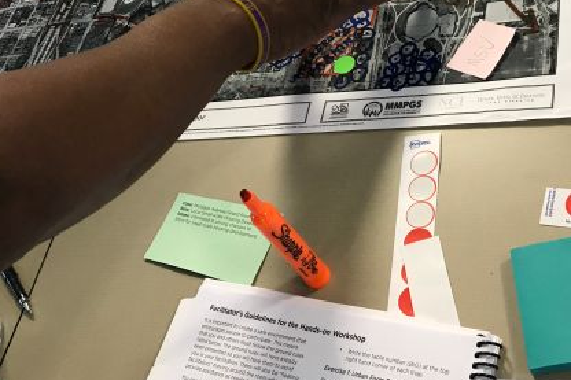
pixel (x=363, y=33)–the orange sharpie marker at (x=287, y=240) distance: 0.190 m.
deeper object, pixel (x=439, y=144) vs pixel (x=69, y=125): Pixel (x=439, y=144).
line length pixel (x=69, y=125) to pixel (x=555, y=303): 0.290 m.
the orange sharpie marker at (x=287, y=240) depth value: 0.594 m.
